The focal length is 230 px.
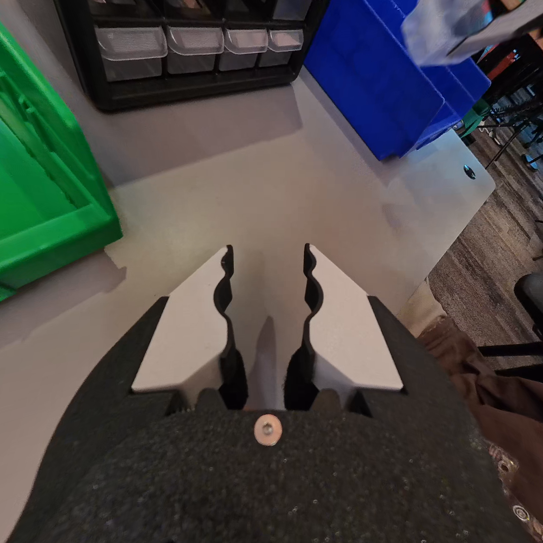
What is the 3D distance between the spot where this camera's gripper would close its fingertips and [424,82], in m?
0.294

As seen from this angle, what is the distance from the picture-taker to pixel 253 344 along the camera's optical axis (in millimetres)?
193

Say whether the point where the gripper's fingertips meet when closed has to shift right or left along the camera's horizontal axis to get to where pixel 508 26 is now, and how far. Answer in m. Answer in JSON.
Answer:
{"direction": "right", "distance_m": 0.255}

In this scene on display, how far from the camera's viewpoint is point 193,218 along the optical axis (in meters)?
0.209

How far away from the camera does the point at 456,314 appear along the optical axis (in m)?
1.318

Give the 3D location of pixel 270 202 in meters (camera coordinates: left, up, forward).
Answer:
(0.001, 0.075, 0.249)

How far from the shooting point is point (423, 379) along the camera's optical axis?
0.210 feet

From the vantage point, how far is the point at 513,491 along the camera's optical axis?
199mm

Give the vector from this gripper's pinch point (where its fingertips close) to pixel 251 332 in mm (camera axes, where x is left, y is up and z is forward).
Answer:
(17, -67, 43)

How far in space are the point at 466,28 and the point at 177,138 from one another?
38.0 cm

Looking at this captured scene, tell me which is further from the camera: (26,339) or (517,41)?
(517,41)

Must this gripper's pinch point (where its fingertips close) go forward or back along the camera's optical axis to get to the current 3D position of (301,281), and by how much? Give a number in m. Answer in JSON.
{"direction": "forward", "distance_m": 0.079}

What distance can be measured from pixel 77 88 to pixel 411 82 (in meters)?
0.356

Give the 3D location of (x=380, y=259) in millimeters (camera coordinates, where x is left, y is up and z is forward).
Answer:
(-137, 15, 285)

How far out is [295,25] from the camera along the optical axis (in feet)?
0.865

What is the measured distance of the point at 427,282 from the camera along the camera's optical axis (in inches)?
15.26

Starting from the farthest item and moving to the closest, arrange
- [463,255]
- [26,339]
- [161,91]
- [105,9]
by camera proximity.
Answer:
1. [463,255]
2. [161,91]
3. [105,9]
4. [26,339]

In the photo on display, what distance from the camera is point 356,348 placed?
0.072 metres

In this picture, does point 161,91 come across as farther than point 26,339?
Yes

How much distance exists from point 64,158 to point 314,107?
0.331m

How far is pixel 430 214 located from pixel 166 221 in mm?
386

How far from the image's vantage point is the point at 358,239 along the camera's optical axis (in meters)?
0.282

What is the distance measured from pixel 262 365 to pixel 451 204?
1.410ft

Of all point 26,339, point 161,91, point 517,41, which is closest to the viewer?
point 26,339

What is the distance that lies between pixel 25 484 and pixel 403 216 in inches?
17.14

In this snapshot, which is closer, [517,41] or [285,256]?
[285,256]

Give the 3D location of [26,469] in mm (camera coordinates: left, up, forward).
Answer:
(134, -108, 124)
